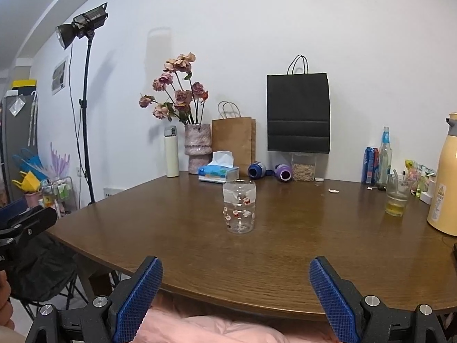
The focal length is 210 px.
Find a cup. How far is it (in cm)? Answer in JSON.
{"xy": [240, 194], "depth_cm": 38.9}
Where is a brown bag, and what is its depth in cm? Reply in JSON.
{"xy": [234, 135], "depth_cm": 94.6}
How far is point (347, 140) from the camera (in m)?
0.841
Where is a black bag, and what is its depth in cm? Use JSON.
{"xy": [299, 124], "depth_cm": 77.4}
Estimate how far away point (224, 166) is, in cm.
84.1
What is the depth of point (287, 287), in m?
0.265
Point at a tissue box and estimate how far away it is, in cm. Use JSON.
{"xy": [215, 174], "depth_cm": 81.9}
